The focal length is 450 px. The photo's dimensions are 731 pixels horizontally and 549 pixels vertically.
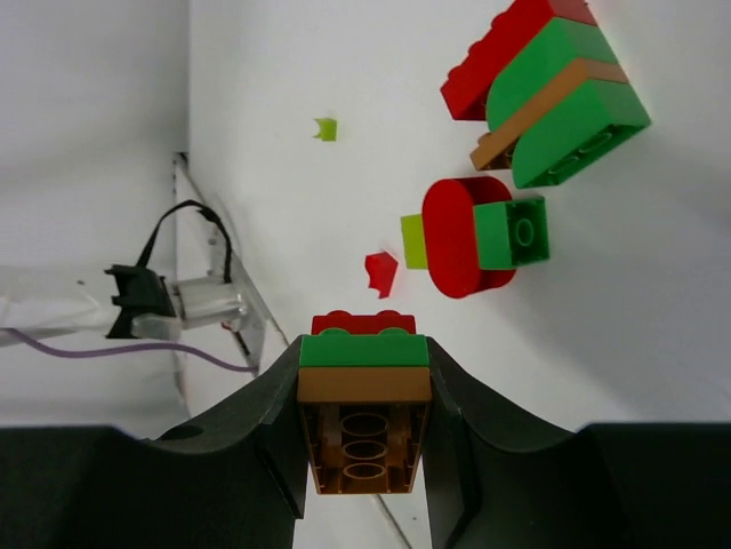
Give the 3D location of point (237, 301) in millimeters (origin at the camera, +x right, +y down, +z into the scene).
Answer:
(-181, 28, 594)

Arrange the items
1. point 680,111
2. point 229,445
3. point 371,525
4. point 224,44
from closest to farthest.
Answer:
point 229,445
point 680,111
point 371,525
point 224,44

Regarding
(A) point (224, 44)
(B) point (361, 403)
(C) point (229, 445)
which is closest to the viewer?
(C) point (229, 445)

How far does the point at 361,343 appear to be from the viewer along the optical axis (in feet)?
0.382

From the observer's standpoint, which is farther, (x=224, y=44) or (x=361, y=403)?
(x=224, y=44)

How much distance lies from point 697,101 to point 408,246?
15.0 cm

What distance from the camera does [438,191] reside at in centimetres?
23.7

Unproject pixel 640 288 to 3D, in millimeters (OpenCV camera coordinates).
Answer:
(114, 4, 190)

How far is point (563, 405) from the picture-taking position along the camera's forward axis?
0.231 meters

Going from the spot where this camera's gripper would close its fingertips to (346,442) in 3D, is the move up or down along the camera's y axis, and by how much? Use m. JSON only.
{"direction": "down", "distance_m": 0.023}

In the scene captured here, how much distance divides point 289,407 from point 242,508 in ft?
0.105

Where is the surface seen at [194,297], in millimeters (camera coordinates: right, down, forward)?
(-228, 23, 571)

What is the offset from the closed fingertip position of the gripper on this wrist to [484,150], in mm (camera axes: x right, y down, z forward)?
(54, -81, 59)

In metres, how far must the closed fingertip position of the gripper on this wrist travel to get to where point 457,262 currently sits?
0.102

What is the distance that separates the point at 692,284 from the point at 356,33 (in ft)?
0.875

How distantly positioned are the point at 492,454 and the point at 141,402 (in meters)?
1.305

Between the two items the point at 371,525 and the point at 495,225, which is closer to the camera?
the point at 495,225

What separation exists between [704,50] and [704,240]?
6.8 centimetres

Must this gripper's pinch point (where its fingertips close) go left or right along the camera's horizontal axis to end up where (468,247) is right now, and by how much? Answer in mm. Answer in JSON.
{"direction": "right", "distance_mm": 50}

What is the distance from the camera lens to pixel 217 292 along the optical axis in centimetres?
58.8

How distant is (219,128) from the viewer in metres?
0.589

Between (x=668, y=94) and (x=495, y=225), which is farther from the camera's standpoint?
(x=495, y=225)

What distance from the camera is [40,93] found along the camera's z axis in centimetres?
64.6

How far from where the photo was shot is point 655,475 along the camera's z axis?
0.032 metres

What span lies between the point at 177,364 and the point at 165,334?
1.987 ft

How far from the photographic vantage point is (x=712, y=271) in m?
0.168

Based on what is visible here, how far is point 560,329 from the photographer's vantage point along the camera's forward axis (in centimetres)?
22.6
